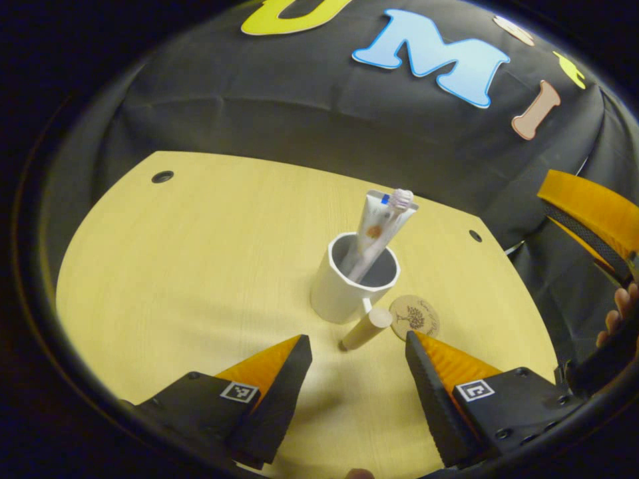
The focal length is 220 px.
(1) How far apart are the spot at pixel (328, 285) and the spot at pixel (279, 163) in real space, point to point?
Solution: 479 mm
(2) Compute the depth of the spot at pixel (279, 163) in camera coordinates.
Solution: 577 mm
(3) I need the depth offset of the spot at pixel (526, 316) relative to the spot at pixel (263, 380), please.
Solution: 264 mm
(4) Which is closest to the camera between the spot at pixel (215, 179) and the spot at pixel (315, 290)?
Solution: the spot at pixel (315, 290)
(5) Which has the lower depth value, the spot at pixel (469, 180) or the spot at pixel (328, 285)?
Solution: the spot at pixel (328, 285)
